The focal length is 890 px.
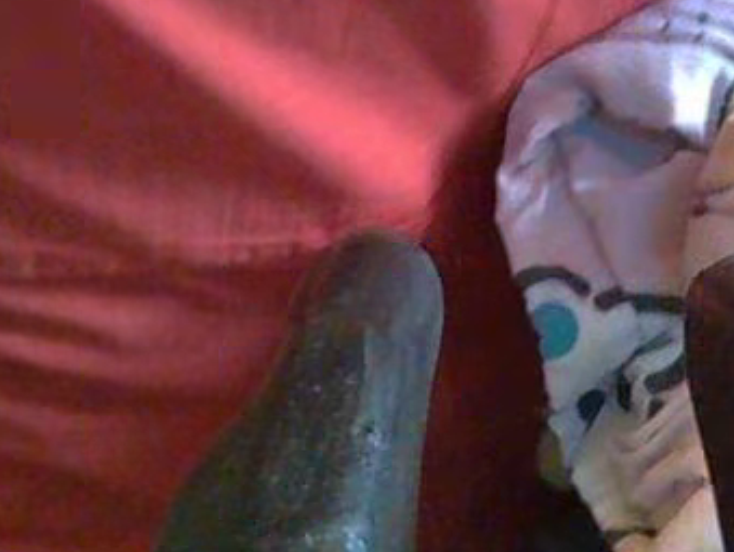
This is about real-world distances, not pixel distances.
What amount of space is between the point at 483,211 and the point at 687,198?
0.104 meters

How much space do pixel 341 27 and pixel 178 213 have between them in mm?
92

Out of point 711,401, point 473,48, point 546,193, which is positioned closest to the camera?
point 711,401

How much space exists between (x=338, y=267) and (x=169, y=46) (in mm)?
200

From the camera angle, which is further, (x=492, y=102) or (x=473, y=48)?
(x=492, y=102)

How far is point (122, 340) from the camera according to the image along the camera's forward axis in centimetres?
38.0

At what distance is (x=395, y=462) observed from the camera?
0.067m

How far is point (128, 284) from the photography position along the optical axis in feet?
1.172

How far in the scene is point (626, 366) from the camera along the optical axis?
1.297 feet

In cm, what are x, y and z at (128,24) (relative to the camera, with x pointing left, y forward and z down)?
(6.7, 25.8, -7.2)

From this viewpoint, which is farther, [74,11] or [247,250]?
[247,250]

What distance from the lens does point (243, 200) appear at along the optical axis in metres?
0.340

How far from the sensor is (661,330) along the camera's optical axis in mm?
378

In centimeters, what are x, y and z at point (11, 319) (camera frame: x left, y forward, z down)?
(13.3, 35.4, 1.6)

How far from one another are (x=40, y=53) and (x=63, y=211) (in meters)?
0.070

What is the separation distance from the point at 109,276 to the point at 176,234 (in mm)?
31

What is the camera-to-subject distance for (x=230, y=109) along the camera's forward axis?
0.299m

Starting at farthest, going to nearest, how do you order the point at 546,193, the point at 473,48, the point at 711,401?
the point at 546,193
the point at 473,48
the point at 711,401

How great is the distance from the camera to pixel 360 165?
0.359 m

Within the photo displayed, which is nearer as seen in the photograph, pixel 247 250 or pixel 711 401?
pixel 711 401

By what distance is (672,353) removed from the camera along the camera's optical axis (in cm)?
37.7

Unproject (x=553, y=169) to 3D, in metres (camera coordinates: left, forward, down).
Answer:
(-0.089, 0.408, -0.051)

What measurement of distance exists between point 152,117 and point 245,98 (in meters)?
0.030
